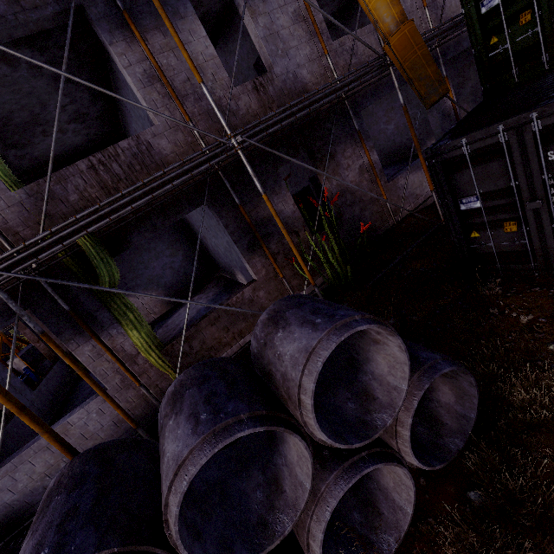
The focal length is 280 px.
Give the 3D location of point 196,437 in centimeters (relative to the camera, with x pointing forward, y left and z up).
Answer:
(204, 59, -118)

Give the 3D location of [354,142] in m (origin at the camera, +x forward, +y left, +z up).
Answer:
(7.79, -2.18, 3.78)

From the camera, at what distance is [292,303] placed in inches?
124

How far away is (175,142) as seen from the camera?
19.4 ft

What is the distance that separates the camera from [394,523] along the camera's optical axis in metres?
2.80

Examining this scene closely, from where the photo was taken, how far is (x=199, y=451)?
197cm

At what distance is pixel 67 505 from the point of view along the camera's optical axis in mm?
2154

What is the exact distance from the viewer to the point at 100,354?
5.75 metres

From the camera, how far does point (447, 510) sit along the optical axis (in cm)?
275

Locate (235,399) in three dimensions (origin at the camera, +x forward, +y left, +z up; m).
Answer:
(2.33, 0.35, -1.03)

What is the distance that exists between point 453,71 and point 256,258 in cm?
1233

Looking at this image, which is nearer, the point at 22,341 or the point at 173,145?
the point at 173,145

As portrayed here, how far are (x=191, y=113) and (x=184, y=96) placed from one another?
0.35 meters

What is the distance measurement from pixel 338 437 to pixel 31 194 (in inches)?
249

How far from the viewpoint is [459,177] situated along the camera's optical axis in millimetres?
4512

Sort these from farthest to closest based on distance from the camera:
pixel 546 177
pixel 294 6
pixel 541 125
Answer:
pixel 294 6 → pixel 546 177 → pixel 541 125

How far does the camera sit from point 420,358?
297 cm

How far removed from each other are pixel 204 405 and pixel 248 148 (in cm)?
592

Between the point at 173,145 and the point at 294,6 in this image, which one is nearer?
the point at 173,145

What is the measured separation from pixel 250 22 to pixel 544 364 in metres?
8.44

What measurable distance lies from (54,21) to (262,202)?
4984 mm

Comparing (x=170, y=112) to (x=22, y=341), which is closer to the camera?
(x=170, y=112)

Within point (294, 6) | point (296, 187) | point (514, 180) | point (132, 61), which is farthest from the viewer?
point (296, 187)
